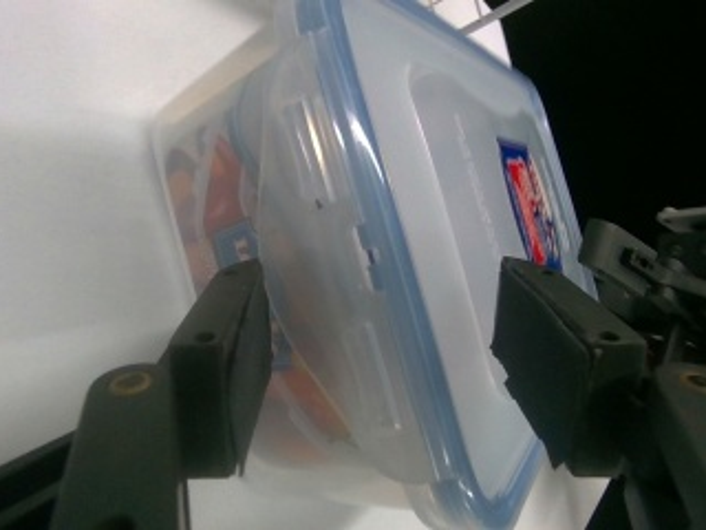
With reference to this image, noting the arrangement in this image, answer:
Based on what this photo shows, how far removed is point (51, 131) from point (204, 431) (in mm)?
84

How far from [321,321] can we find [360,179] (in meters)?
0.028

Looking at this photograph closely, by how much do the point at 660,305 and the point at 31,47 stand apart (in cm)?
27.6

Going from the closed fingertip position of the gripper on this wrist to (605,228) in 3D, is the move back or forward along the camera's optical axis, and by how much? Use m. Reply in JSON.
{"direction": "forward", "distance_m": 0.116}

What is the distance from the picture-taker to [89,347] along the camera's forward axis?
0.345 ft

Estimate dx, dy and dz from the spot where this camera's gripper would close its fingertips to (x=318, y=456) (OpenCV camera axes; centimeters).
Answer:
(-1.4, 4.1, 0.8)

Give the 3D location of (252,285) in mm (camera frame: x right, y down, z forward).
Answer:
(-18, 4, 87)

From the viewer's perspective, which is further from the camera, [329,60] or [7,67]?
[7,67]

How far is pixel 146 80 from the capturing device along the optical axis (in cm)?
13.5

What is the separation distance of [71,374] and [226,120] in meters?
0.064

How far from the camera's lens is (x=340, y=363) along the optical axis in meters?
0.091

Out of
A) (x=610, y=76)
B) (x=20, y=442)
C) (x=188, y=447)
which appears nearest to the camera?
(x=188, y=447)

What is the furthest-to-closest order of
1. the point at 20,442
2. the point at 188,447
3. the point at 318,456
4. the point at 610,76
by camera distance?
the point at 610,76 > the point at 318,456 > the point at 20,442 > the point at 188,447

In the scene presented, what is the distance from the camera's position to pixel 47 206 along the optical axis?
0.105 meters

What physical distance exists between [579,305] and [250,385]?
0.188 feet

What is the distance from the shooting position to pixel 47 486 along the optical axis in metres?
0.060

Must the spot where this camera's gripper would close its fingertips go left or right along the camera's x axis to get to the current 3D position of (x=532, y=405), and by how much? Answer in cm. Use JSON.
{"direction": "right", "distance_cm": 2.7}

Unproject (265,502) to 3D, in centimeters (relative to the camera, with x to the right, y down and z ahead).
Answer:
(-2.3, 6.1, 12.3)

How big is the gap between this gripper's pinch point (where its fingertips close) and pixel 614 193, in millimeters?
1169

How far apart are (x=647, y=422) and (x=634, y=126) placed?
121.1cm

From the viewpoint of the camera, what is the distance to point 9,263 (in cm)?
9.6

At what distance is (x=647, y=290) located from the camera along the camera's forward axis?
0.797ft

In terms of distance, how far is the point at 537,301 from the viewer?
0.087 meters

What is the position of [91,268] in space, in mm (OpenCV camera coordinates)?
(-61, 1, 110)

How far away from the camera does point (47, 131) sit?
0.355 ft

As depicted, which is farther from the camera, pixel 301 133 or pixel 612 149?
pixel 612 149
